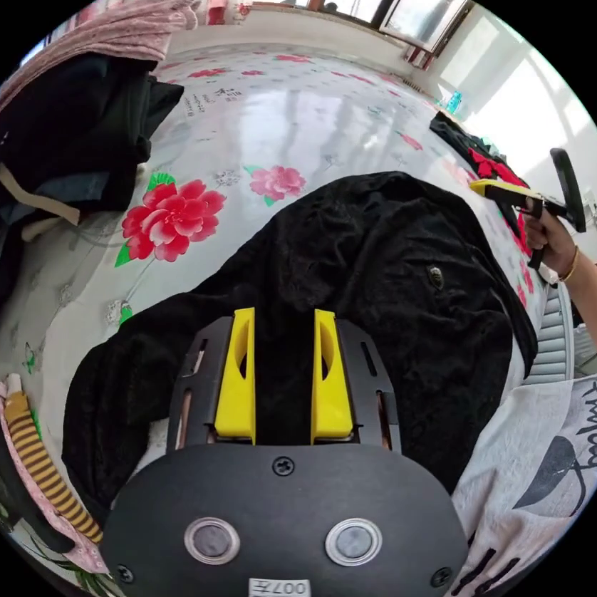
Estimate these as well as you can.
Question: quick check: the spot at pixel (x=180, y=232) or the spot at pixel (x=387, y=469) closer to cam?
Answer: spot at pixel (x=387, y=469)

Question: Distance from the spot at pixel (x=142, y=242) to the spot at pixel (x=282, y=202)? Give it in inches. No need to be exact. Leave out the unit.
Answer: 9

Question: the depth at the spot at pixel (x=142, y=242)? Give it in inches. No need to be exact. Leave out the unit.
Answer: 9

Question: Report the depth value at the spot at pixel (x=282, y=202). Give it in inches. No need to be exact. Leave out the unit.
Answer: 12

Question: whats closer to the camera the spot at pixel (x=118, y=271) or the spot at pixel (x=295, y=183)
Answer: spot at pixel (x=118, y=271)

